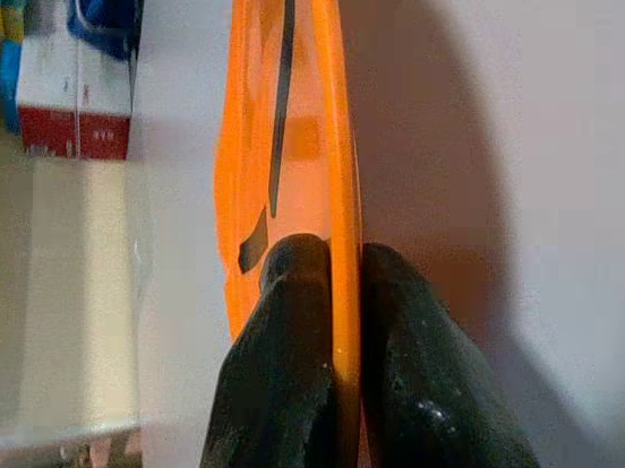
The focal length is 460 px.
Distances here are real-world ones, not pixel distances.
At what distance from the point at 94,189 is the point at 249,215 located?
804 mm

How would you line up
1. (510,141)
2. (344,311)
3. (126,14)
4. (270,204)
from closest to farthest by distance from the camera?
(344,311) → (510,141) → (270,204) → (126,14)

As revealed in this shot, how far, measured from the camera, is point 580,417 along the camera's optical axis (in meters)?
0.081

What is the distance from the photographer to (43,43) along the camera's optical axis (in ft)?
2.655

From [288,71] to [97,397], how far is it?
81.4 centimetres

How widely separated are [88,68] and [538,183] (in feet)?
3.023

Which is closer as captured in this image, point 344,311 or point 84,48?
point 344,311

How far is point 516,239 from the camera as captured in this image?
0.094 metres

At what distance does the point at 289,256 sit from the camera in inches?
3.24

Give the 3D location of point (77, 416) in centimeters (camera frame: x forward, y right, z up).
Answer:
(76.8, -39.4, -30.6)

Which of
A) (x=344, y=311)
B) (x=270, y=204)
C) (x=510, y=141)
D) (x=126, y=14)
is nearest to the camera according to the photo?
(x=344, y=311)

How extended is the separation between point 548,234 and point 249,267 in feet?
0.424

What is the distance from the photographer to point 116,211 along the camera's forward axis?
2.941 feet

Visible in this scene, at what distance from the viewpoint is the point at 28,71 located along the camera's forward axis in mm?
783

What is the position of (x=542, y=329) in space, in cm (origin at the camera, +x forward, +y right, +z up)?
(8.8, 4.4, -1.8)

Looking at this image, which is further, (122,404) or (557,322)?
(122,404)

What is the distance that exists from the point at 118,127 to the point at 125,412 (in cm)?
51.6

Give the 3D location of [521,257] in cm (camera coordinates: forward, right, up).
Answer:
(9.3, 4.2, -0.5)

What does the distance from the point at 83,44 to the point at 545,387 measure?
969 millimetres

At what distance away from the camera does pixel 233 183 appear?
0.762 feet

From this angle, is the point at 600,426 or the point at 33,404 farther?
the point at 33,404

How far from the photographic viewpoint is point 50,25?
825 mm

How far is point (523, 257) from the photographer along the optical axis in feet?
0.304
